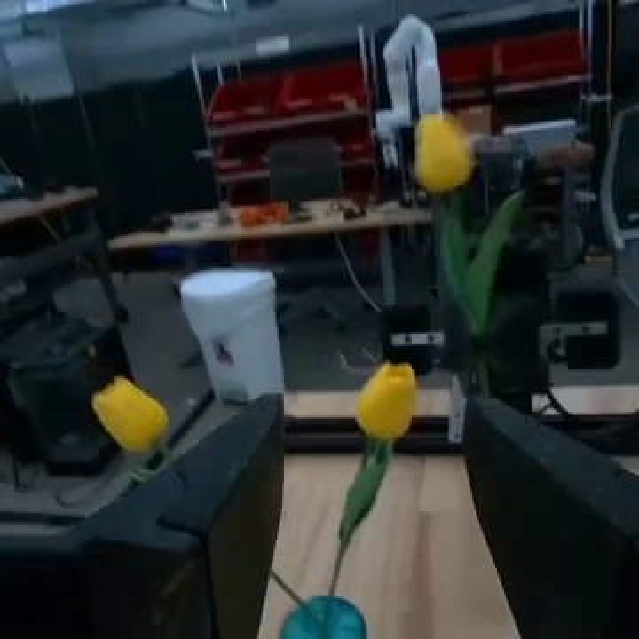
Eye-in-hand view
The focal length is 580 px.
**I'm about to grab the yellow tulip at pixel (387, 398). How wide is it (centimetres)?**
3.3 centimetres

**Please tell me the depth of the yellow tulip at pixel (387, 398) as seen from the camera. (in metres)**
0.322 metres

